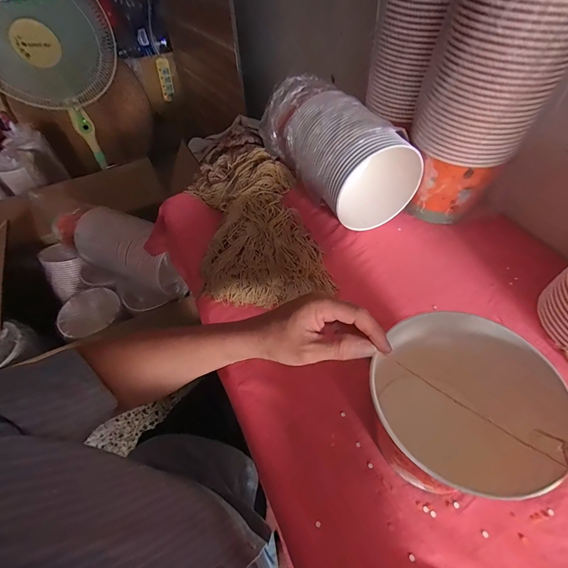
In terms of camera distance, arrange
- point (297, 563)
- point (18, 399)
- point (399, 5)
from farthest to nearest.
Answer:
1. point (399, 5)
2. point (297, 563)
3. point (18, 399)

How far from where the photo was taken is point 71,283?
102.5 cm

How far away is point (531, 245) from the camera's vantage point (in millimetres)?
570

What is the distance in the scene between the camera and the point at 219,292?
0.51m

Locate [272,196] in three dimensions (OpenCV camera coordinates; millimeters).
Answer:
(-22, -162, 581)

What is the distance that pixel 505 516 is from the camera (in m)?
0.33

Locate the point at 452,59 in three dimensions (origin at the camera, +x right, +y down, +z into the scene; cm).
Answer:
(23.6, -31.6, 44.0)

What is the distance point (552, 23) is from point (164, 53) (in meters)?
2.10

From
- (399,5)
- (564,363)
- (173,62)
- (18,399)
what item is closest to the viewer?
(18,399)

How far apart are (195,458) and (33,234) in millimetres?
904

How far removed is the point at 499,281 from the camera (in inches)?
20.59

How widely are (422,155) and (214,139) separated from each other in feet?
3.08

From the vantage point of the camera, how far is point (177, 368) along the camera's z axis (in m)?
0.38

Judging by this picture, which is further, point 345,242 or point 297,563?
point 345,242

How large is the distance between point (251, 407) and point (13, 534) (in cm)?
24.8

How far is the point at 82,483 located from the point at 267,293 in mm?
317

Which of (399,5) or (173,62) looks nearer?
(399,5)

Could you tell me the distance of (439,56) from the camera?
1.528 feet

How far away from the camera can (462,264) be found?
1.806ft

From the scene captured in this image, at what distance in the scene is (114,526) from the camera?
260 mm

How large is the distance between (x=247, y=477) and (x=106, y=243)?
0.71 m

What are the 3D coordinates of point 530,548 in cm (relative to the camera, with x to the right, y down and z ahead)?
(24.7, 26.5, 31.3)

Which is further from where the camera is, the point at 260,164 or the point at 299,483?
the point at 260,164
